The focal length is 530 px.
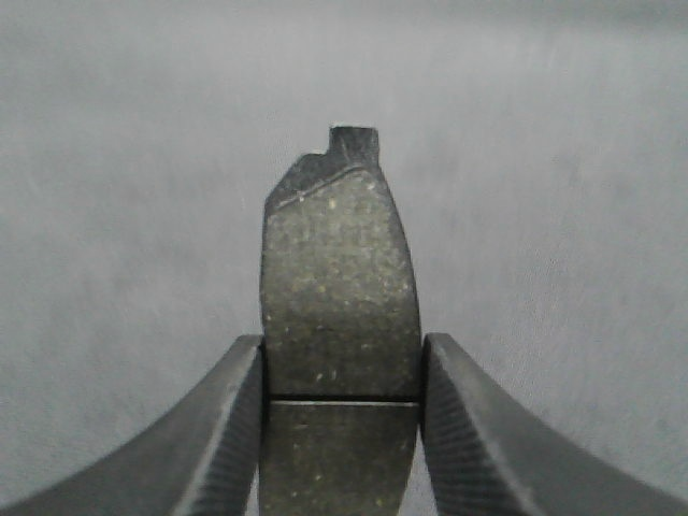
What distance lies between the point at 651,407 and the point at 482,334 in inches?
3.90

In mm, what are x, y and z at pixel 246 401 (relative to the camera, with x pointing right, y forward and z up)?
(-17, 95, -29)

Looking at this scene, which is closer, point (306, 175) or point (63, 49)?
point (306, 175)

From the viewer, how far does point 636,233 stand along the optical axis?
1.264 feet

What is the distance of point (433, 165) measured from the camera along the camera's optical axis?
1.417 feet

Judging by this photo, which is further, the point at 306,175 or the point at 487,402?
the point at 306,175

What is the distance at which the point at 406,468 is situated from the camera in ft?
0.395

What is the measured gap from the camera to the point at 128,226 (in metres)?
0.389

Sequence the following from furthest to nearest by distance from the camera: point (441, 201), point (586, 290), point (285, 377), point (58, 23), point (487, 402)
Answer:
point (58, 23) > point (441, 201) > point (586, 290) > point (285, 377) > point (487, 402)

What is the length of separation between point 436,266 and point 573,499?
30.7 cm

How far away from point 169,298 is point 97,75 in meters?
0.277

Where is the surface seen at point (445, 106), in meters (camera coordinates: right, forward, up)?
(0.091, 0.481, 0.121)

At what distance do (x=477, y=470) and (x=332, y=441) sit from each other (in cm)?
4.5

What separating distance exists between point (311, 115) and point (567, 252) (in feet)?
0.789

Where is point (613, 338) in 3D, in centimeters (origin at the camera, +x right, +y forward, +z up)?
(16.6, 33.1, -6.0)

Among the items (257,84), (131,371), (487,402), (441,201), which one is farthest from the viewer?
(257,84)

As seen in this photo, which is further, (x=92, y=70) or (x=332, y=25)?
(x=332, y=25)

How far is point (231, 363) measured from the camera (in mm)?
100

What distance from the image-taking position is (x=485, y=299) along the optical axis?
0.349 metres

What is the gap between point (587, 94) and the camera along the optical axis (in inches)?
19.43

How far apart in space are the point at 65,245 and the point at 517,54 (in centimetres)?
44.7

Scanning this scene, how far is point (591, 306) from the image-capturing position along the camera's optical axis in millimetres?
346

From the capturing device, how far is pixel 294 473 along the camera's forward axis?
11.9 cm
